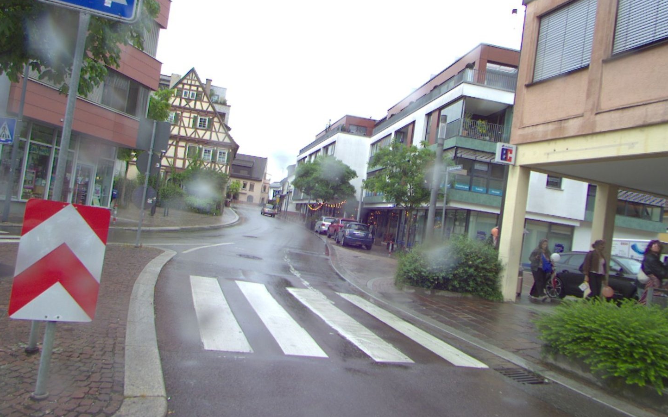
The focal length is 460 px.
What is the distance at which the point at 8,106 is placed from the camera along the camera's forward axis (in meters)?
14.7

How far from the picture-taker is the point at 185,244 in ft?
46.3

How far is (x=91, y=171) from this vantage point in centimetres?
1944

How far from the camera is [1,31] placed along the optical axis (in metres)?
4.97

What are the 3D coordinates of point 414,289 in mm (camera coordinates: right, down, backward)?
(1845, 1811, -10687)

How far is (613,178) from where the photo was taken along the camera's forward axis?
10.9 meters

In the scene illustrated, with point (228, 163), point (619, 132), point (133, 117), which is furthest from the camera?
point (228, 163)

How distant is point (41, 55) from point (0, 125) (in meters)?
8.26

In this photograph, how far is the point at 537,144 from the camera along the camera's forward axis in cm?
1028

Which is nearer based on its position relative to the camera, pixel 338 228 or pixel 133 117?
pixel 133 117

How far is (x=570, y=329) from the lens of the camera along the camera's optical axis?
5962 millimetres

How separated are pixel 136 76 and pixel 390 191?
13.7 metres

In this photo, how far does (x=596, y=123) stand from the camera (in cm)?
886

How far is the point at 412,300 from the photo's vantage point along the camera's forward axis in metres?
9.87

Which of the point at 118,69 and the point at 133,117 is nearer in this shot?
the point at 118,69

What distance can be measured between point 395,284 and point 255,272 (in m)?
3.71

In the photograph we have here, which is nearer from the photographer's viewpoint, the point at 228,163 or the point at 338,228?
the point at 338,228

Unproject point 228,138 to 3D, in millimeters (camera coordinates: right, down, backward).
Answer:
(-10479, -6702, -44739)

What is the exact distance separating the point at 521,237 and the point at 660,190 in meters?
3.97

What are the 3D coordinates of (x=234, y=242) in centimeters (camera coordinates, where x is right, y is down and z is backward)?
(-396, 131, -1787)

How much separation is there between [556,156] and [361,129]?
43.0 metres

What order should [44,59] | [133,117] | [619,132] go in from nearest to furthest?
1. [44,59]
2. [619,132]
3. [133,117]

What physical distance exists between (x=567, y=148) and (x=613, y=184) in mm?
3095
